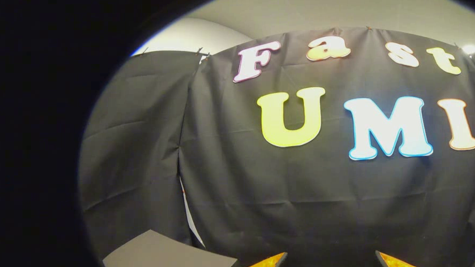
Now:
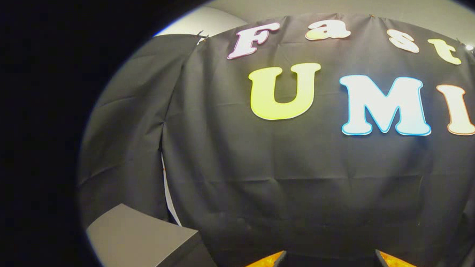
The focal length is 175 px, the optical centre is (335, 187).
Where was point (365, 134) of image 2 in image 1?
[370, 158]
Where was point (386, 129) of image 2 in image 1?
[390, 152]
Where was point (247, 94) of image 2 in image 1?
[257, 121]
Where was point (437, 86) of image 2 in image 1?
[438, 102]
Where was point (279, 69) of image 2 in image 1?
[285, 95]
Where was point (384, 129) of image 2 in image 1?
[388, 153]
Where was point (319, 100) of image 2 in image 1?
[325, 126]
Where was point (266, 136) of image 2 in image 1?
[279, 162]
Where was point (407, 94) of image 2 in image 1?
[409, 115]
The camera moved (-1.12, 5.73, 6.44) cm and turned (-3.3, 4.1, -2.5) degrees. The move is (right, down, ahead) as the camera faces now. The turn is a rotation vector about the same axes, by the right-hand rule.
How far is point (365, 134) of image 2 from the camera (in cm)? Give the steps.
In image 1: (370, 158)
Lens distortion: too large to triangulate
Depth by eye ≈ 61.2 cm
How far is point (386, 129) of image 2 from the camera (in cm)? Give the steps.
In image 1: (390, 152)
Lens distortion: too large to triangulate
Depth by eye ≈ 60.3 cm
